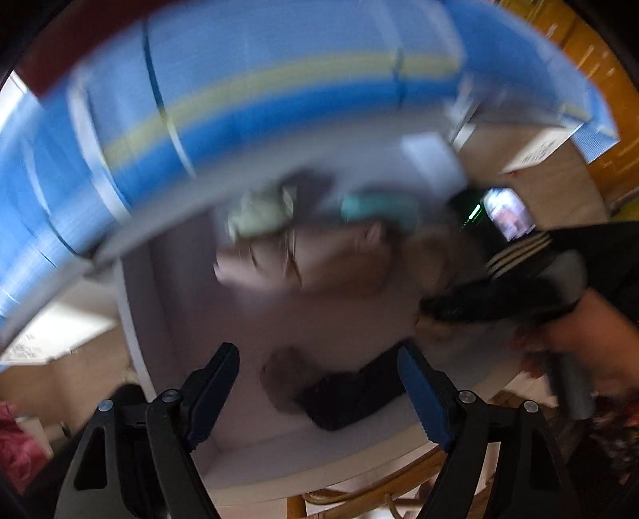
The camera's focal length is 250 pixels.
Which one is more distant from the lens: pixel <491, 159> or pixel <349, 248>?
pixel <491, 159>
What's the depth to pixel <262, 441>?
24.7 cm
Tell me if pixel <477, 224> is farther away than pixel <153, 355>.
no
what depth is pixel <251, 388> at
26.5 cm
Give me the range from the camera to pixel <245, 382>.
26.7 cm
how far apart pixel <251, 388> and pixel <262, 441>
7.1 cm
